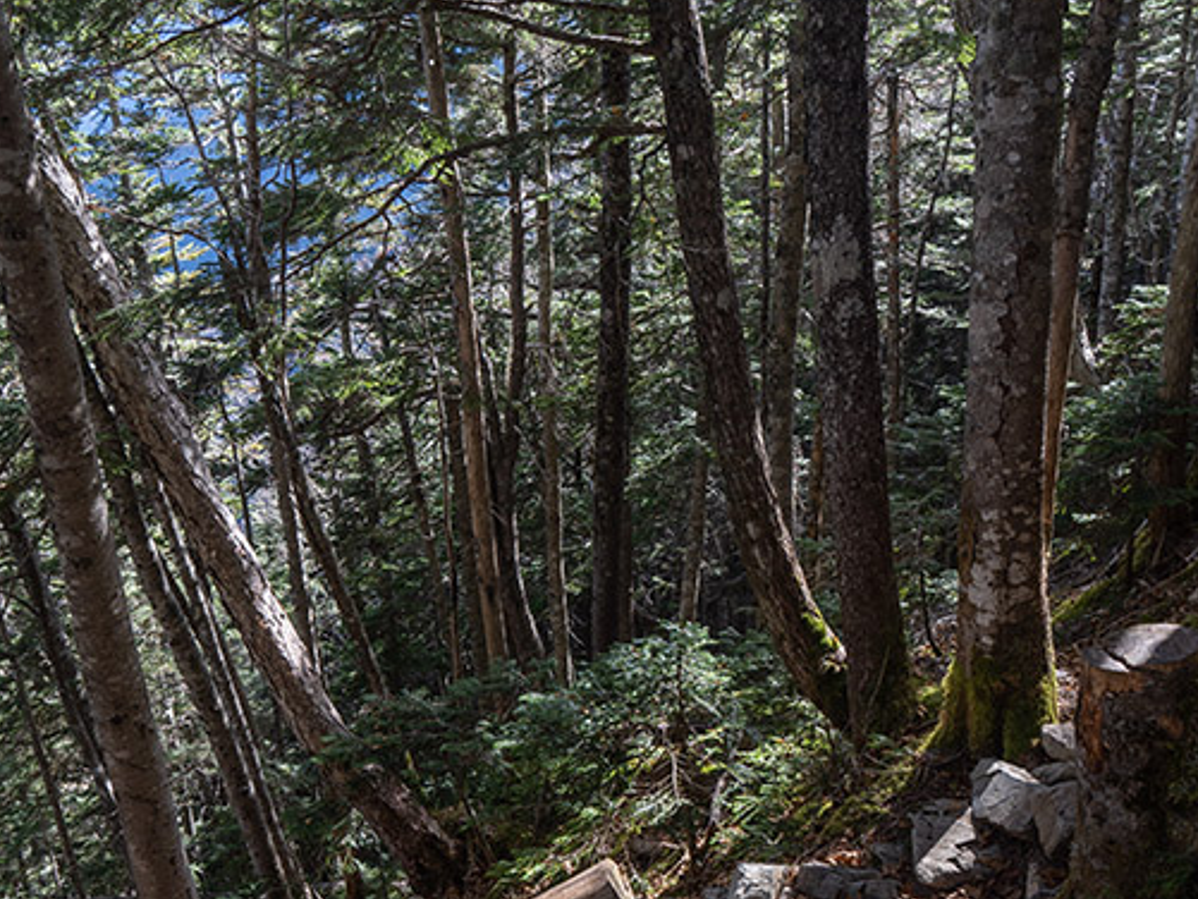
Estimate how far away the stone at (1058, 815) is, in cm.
410.2
